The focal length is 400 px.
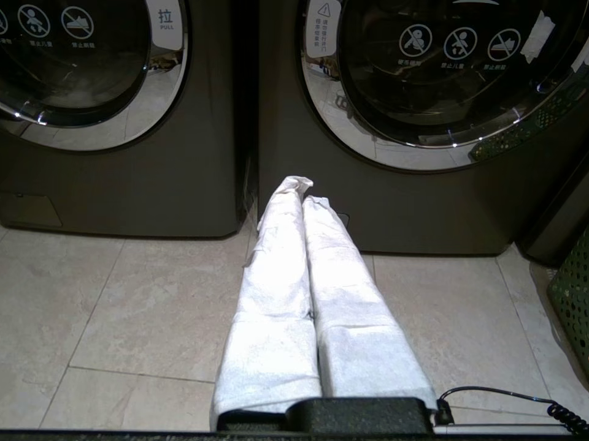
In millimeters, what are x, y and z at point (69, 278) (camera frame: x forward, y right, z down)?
(994, -592, 153)

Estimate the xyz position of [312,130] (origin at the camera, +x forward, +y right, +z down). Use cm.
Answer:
(82.9, 3.3, -18.6)

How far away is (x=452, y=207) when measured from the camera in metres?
0.99

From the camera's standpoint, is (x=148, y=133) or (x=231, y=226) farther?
(x=231, y=226)

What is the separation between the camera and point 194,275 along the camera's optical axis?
1026mm

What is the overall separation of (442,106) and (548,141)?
0.25 metres

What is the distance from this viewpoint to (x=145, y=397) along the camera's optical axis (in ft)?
2.65

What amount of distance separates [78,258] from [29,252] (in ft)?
0.48

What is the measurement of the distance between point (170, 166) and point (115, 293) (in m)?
0.36

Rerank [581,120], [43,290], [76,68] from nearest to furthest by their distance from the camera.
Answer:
1. [76,68]
2. [581,120]
3. [43,290]

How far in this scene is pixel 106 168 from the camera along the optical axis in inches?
34.99

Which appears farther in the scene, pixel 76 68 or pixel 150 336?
pixel 150 336

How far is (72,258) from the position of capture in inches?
41.00

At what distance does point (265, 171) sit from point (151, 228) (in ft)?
1.19

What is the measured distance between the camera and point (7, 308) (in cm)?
92.3

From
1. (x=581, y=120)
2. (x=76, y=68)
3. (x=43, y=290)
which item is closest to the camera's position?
(x=76, y=68)

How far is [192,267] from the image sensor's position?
1.04 metres

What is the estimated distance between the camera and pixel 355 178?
91.5cm

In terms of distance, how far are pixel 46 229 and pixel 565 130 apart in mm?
1268

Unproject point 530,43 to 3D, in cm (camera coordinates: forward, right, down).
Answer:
(71.8, 40.2, -30.4)

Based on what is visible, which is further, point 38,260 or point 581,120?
point 38,260

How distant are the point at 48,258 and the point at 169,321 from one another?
16.12 inches

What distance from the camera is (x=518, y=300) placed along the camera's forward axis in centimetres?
104.8
